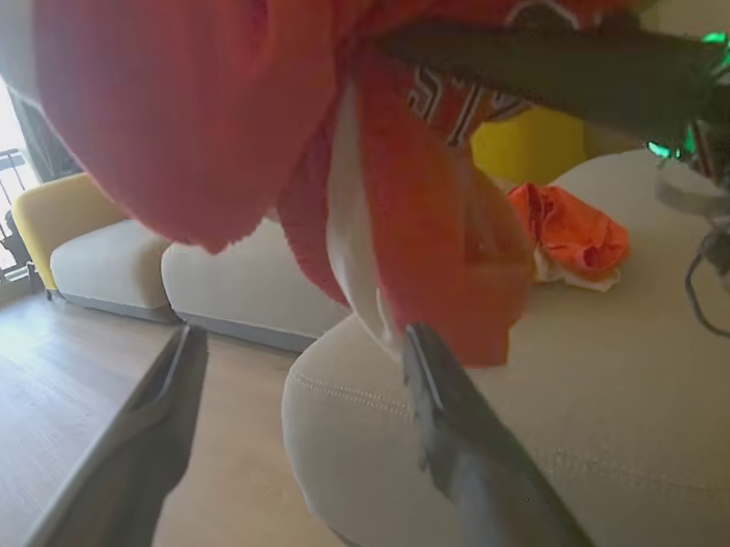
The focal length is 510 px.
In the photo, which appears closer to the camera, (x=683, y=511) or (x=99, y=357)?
(x=683, y=511)

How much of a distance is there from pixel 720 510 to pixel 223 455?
934 millimetres

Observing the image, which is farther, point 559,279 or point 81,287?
point 81,287

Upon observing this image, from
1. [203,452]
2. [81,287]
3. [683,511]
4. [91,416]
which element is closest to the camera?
[683,511]

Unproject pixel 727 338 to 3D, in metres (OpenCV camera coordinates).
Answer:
(0.313, 0.056, 0.459)

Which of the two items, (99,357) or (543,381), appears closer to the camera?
(543,381)

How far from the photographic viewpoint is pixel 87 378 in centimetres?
158.6

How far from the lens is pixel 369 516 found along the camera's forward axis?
59.7 centimetres

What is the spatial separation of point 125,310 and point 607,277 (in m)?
1.84

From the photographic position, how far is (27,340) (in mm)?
2120

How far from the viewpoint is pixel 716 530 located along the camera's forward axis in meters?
0.35

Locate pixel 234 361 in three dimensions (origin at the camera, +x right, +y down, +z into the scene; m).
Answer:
(-0.385, 0.258, 1.465)

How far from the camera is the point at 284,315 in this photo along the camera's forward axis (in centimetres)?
129.6

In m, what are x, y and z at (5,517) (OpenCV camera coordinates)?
(-0.783, 0.535, 1.017)

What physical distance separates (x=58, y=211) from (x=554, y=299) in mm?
2468

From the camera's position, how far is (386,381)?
0.56m

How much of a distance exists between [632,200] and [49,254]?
8.152 feet

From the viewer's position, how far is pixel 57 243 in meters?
2.35

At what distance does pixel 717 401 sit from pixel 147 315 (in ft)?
5.91

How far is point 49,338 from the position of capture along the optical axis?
6.785 ft

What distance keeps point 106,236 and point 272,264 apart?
1190 millimetres

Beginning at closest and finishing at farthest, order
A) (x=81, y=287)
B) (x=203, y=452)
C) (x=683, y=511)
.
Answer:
(x=683, y=511) → (x=203, y=452) → (x=81, y=287)

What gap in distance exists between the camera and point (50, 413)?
141.0cm
